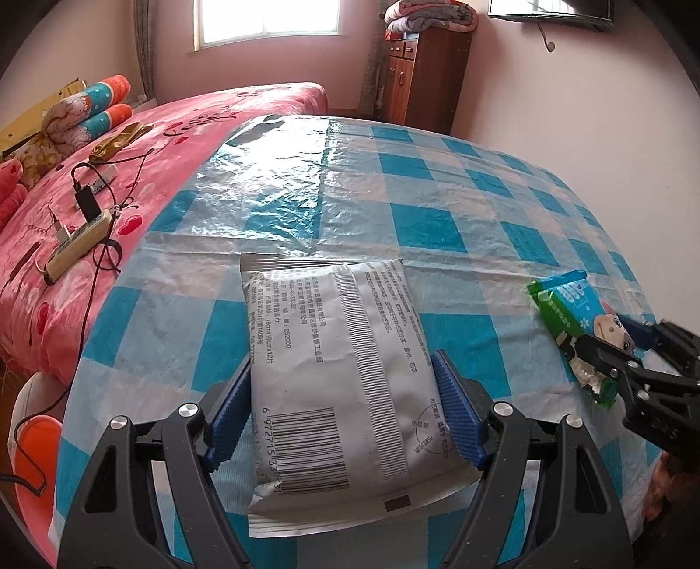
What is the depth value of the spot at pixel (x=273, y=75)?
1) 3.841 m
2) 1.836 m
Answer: 2
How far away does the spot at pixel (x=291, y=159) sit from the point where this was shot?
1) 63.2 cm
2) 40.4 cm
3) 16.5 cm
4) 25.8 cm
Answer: 4
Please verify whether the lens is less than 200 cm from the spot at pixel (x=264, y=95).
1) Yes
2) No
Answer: 1
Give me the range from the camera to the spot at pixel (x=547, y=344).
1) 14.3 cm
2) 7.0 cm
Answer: 1
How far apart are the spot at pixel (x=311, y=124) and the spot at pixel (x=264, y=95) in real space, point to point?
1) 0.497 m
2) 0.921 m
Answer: 2
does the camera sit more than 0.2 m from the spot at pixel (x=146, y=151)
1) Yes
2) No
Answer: 1
